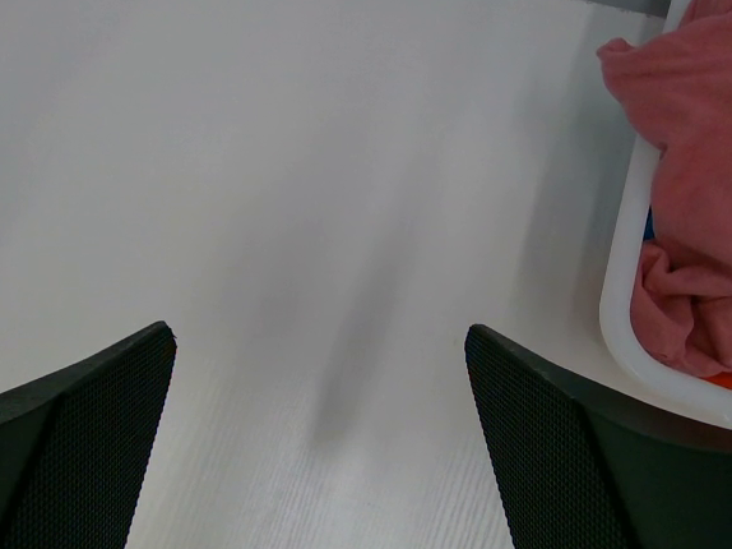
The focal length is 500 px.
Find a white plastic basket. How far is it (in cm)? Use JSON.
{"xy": [676, 386], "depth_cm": 23.0}
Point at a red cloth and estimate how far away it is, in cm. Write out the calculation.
Position in the image: (671, 82)
Endpoints: (665, 35), (665, 363)
Span in the image = 363 - 35 = 328 px
Physical span: about 15.9 cm
Depth = focal length * physical span / span in the image = 500 * 15.9 / 328 = 24.2 cm
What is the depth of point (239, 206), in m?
0.388
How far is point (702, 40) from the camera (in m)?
0.230
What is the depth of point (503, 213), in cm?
36.5
